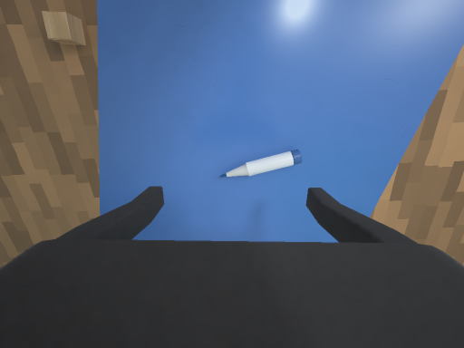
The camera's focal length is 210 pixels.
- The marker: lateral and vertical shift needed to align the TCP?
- right by 1.3 inches; up by 0.1 inches
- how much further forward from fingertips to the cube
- 2.5 inches
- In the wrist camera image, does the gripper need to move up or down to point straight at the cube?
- up
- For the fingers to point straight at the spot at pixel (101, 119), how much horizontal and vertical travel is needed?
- left by 5.3 inches; up by 1.7 inches
